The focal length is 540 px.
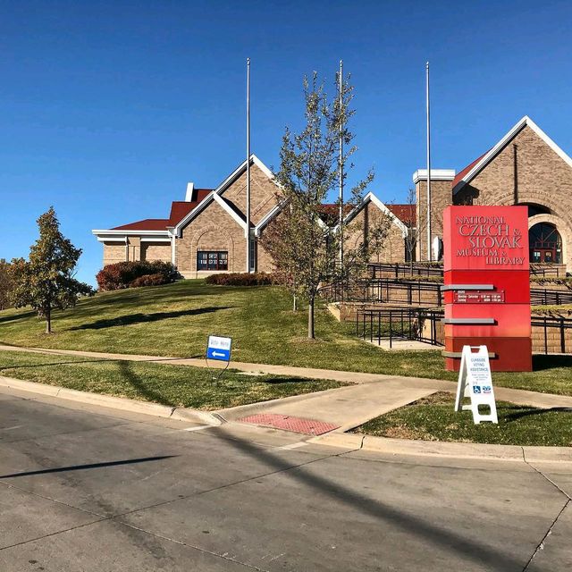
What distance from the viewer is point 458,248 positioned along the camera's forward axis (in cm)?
1368

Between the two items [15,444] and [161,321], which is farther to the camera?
[161,321]

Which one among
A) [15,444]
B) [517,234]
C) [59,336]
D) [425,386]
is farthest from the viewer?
[59,336]

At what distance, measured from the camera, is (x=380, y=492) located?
5.61 metres

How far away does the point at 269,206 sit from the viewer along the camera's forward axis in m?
47.8

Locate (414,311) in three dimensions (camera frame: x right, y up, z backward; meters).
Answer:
(4.87, -0.97, -20.34)

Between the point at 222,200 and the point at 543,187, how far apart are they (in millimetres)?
25812

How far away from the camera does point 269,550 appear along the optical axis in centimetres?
414

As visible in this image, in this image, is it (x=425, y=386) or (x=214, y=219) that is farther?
(x=214, y=219)

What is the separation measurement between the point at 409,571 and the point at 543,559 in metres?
1.07

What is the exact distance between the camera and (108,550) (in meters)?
4.11

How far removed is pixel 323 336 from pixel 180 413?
11094 mm

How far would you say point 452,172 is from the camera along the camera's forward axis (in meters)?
41.4

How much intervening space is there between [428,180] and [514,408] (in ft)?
110

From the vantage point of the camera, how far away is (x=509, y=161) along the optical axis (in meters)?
42.8

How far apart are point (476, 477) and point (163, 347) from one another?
15551mm

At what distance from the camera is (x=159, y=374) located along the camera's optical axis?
13.5 m

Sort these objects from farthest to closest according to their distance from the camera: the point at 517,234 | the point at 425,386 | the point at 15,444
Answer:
the point at 517,234 → the point at 425,386 → the point at 15,444

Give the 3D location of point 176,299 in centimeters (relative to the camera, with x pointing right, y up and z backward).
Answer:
(-621, -79, -3041)

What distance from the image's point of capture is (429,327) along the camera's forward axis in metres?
19.5

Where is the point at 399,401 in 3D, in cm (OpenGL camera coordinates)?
(212, -215, -997)

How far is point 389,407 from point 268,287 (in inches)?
997

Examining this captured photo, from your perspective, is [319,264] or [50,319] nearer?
[319,264]
